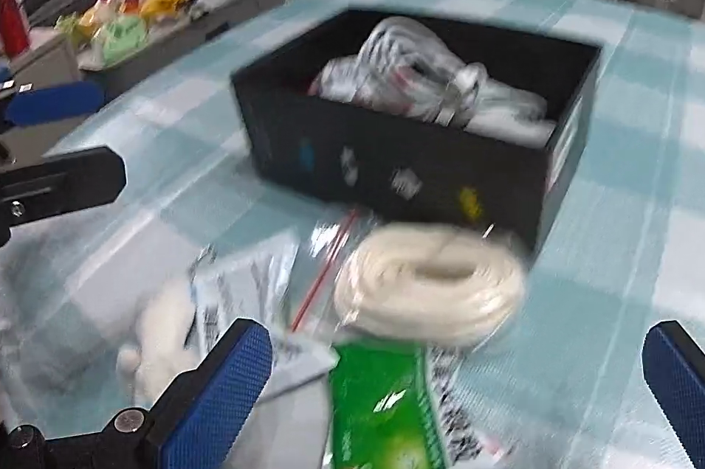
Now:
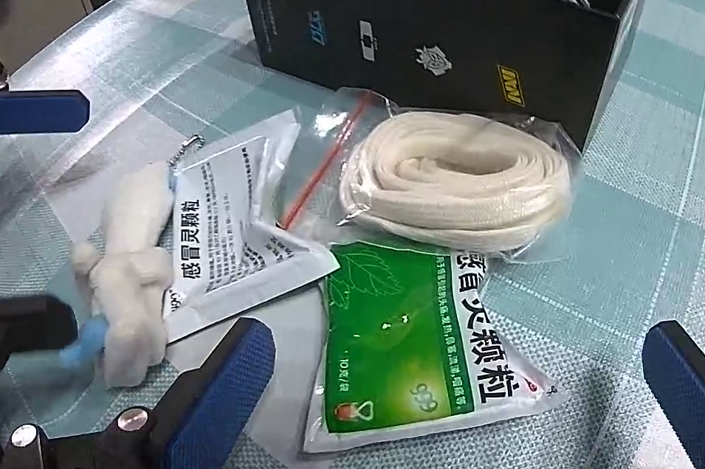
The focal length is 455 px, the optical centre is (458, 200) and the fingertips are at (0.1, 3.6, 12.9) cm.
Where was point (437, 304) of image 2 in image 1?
[416, 388]
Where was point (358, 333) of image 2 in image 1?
[356, 414]
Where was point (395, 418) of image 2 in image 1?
out of view
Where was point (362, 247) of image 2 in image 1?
[355, 346]
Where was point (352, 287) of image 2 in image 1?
[349, 378]
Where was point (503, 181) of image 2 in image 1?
[465, 288]
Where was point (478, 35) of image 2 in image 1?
[441, 160]
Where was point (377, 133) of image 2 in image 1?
[363, 248]
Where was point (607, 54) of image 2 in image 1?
[545, 174]
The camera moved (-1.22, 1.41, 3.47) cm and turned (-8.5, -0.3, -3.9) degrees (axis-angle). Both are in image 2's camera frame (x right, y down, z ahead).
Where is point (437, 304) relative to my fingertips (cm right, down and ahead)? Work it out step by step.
In image 1: (416, 388)
Lens distortion: too large to triangulate
Depth by eye ≈ 12.5 cm
Right of the camera = (x - centre x) · depth / focal length = (437 - 458) · 12.5 / 455 = -0.6 cm
Down from the camera = (y - centre y) · depth / focal length = (304 - 200) · 12.5 / 455 = 2.9 cm
From the fingertips = (right, down, depth) - fingertips = (-0.6, 2.9, 12.5) - (0.1, 3.6, 12.9) = (-0.7, -0.7, -0.4) cm
Would closing now pinch that exact spot? yes
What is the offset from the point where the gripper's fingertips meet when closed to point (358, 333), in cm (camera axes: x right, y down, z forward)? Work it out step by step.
In image 1: (356, 414)
Lens distortion: too large to triangulate
Depth by eye ≈ 12.2 cm
Right of the camera ≈ -2.8 cm
Down from the camera ≈ 3.8 cm
From the fingertips = (right, down, depth) - fingertips = (-2.8, 3.8, 12.2) - (0.1, 3.6, 12.9) = (-2.9, 0.2, -0.7) cm
Would closing now pinch that exact spot? maybe
